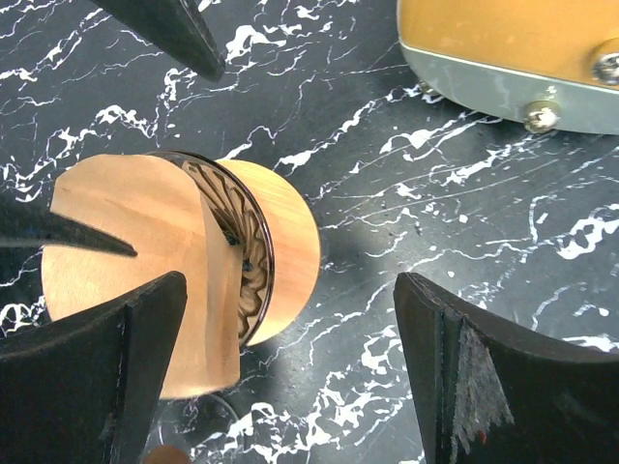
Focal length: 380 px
How far does the point at (504, 259) sit from the point at (183, 175)?
a: 28 cm
b: 18 cm
=> a: 28 cm
Answer this for the image: the point at (513, 64) closer to the camera than the point at (391, 447)?
a: No
b: Yes
=> b: Yes
Say the depth of the point at (369, 396).
a: 33 cm
b: 16 cm
=> a: 33 cm
Please tell me the depth of the point at (183, 175) as seen from the camera.
a: 15 cm
b: 24 cm
=> a: 15 cm
depth of the point at (395, 333)
a: 52 cm
b: 33 cm
c: 82 cm
d: 21 cm
=> b: 33 cm
What distance separates the point at (504, 259) from the camera?
a: 32 cm
b: 21 cm
=> a: 32 cm
How far from the camera would you say the point at (147, 131) is?
a: 37 cm
b: 79 cm
=> a: 37 cm
